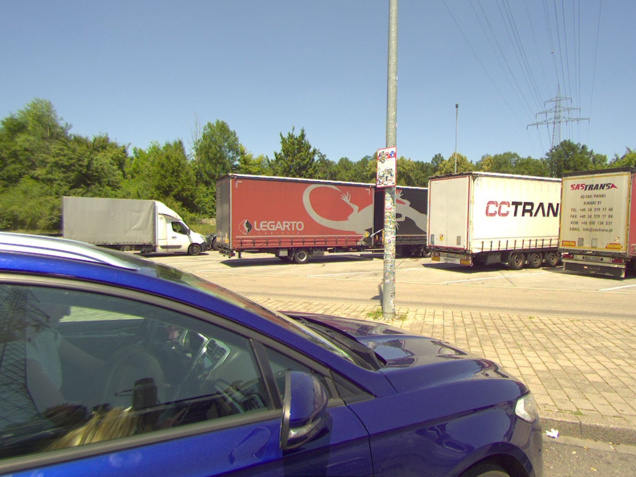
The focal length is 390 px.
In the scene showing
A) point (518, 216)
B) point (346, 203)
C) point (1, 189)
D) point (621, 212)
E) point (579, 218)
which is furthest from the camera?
point (1, 189)

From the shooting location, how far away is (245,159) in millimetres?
42731

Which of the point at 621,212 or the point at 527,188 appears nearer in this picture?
the point at 621,212

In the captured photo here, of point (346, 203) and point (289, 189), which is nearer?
point (289, 189)

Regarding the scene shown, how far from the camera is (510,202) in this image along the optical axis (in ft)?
54.7

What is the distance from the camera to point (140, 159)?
43.2 m

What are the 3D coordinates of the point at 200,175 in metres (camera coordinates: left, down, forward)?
(13.70, -7.14, 46.86)

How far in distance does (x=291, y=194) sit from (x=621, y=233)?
13361 mm

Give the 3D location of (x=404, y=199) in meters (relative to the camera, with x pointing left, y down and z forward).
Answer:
(-4.92, -2.15, 22.11)

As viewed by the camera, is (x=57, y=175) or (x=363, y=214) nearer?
(x=363, y=214)

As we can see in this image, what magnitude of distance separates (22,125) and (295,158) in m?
30.6

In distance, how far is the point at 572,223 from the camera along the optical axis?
15.4m

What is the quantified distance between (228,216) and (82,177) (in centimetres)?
3100

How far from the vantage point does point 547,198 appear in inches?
704

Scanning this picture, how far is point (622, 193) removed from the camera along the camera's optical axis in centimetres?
1359

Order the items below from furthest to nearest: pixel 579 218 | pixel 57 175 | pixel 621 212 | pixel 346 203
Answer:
1. pixel 57 175
2. pixel 346 203
3. pixel 579 218
4. pixel 621 212

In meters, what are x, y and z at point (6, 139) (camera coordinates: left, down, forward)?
(33.82, -10.38, 44.59)

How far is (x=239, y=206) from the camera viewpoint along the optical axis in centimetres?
1775

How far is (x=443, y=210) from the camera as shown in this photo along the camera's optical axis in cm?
1677

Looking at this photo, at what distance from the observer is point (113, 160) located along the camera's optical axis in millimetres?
41483

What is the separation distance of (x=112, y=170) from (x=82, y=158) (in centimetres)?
410

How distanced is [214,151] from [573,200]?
33869 millimetres

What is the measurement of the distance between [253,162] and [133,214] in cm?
2314
